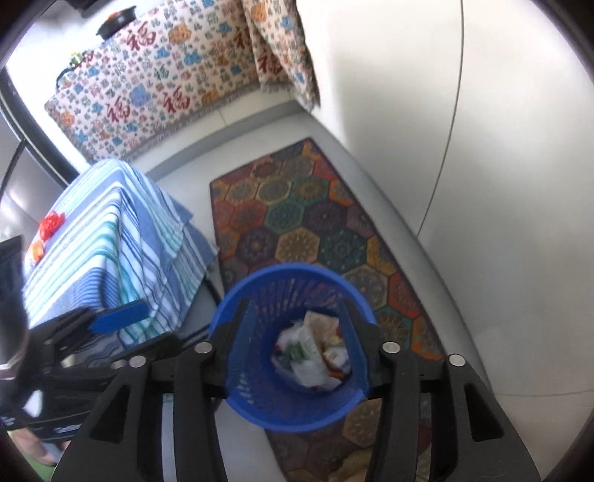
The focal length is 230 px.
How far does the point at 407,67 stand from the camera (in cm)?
22.1

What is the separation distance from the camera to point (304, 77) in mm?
563

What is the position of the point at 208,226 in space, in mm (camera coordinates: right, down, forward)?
(-296, -64, 752)

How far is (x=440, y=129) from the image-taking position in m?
0.24

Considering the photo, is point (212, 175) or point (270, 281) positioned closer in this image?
point (270, 281)

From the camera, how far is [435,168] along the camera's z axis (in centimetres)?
29.4

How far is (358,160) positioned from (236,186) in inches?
17.80

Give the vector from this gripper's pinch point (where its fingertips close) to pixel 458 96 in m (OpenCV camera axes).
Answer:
(0.192, -0.212, 0.043)

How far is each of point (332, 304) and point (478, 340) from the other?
0.32 metres

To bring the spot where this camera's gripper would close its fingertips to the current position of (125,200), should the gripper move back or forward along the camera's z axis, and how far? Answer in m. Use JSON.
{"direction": "forward", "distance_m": 0.115}

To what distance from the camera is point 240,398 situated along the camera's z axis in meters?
0.27

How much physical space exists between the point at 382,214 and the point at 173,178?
0.94 meters

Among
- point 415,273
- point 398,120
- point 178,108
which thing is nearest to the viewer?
point 398,120

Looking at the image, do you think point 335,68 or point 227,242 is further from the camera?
point 227,242

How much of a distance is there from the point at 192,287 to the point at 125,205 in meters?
0.28

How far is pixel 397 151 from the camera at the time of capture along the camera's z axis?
38.1 centimetres

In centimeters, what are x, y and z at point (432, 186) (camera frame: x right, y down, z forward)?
(23.0, -9.9, 32.3)

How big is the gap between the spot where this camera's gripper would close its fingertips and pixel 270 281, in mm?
234

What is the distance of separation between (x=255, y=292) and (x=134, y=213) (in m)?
0.23

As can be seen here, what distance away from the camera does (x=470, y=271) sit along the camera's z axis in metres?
0.29

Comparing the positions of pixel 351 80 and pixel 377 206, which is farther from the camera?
pixel 377 206

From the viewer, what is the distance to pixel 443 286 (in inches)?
19.00

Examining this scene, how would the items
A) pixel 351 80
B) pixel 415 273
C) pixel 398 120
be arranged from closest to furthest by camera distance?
pixel 398 120, pixel 351 80, pixel 415 273

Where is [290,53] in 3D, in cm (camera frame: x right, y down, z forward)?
(-1.2, -57.5, 50.7)

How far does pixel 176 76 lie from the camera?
0.61m

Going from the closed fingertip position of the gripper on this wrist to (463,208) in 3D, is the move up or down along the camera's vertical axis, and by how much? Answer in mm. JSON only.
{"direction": "up", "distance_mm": 90}

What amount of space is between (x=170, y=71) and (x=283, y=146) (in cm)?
57.6
